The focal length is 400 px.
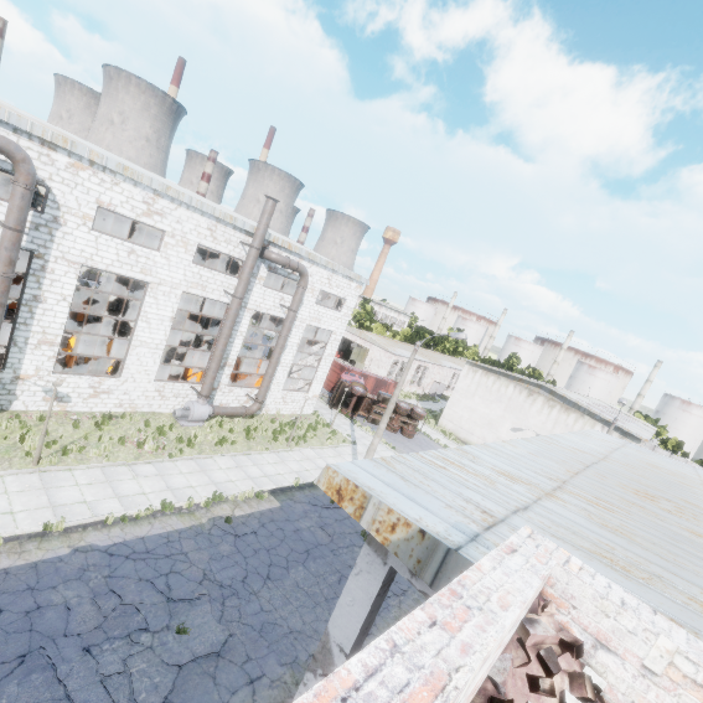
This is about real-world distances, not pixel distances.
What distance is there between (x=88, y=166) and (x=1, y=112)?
110 inches

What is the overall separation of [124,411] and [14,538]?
32.1 ft

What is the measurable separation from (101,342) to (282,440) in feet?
48.4

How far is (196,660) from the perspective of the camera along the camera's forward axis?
32.6 ft

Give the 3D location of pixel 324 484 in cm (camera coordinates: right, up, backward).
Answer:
(-31, -149, -439)

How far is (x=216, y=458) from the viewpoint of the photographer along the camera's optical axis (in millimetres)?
19515

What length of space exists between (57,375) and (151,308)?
4982mm

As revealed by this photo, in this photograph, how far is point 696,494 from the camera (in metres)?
10.5

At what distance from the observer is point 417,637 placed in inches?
60.5

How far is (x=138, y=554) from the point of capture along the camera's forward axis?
1235cm

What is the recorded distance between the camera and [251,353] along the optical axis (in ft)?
139

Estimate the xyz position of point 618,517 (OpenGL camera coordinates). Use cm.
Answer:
(408, -256, -599)

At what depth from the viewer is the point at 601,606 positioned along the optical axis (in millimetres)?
2464

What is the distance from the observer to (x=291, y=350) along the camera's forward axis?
27292 mm

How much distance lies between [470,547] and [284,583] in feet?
40.4

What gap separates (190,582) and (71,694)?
3988mm

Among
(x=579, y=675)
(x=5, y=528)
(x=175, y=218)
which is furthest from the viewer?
(x=175, y=218)

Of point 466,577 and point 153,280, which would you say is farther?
point 153,280

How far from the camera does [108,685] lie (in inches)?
341

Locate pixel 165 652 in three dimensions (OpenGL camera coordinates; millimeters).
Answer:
(-4730, -7680, -9812)

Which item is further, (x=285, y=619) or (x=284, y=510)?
(x=284, y=510)

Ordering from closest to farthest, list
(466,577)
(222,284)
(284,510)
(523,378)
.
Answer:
1. (466,577)
2. (284,510)
3. (222,284)
4. (523,378)

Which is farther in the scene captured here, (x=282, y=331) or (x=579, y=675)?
(x=282, y=331)
